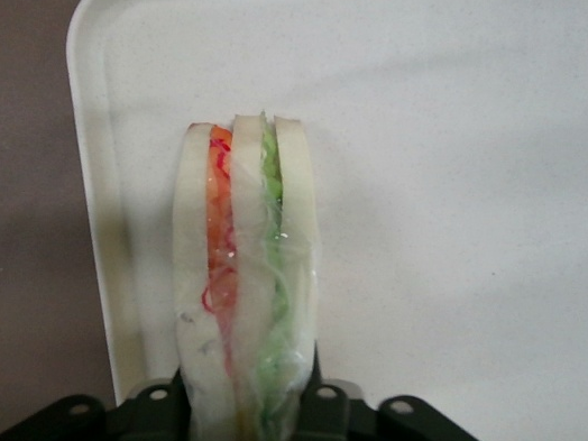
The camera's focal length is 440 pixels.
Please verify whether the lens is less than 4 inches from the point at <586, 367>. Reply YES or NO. NO
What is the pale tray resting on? a brown surface
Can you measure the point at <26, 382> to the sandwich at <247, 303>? 5.8 inches
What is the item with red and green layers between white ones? sandwich
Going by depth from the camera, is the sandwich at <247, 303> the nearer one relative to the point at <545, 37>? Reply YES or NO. YES
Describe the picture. A black gripper is at a plastic-wrapped sandwich with red and green fillings on a whitish tray, which sits on a brown surface.
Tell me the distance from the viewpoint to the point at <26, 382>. 8.0 inches
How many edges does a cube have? 12 edges
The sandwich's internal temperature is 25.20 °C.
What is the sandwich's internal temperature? 25.20 °C
